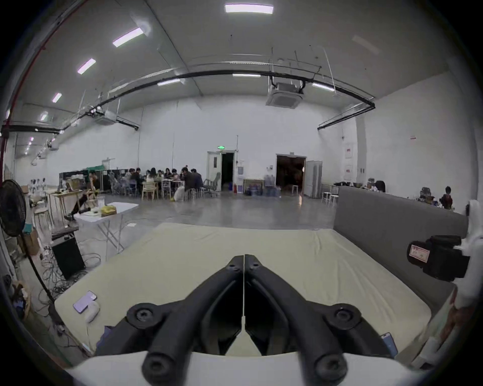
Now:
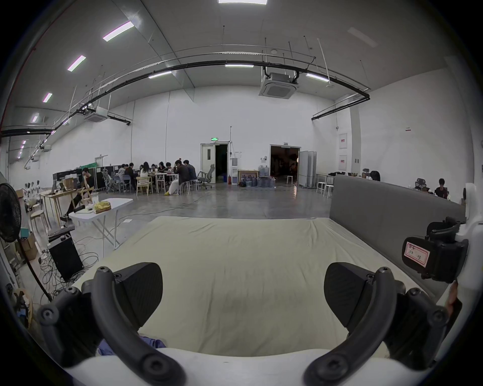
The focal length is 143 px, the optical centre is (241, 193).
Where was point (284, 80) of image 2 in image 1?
[291, 90]
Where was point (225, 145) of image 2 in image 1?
[231, 154]
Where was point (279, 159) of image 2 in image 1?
[285, 168]
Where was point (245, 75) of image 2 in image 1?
[252, 84]
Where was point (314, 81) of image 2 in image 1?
[320, 91]
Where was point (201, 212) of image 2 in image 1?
[206, 220]
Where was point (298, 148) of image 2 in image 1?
[304, 158]
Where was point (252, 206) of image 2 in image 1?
[257, 215]
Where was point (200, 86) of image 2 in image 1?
[208, 94]
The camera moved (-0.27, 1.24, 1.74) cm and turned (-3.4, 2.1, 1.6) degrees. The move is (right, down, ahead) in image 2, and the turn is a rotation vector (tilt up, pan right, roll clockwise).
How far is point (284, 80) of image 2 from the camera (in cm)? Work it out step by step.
Match in image 1: (291, 90)
Lens distortion: too large to triangulate
Estimated depth ≈ 294.1 cm
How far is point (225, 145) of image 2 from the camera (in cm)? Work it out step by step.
Match in image 1: (231, 154)
Lens distortion: small
Without the rotation = (231, 154) rotated by (3.4, -2.1, -1.6) degrees = (224, 145)
Shift in x = 224 − 225 = -1 px, too small to triangulate
Estimated depth ≈ 698.6 cm
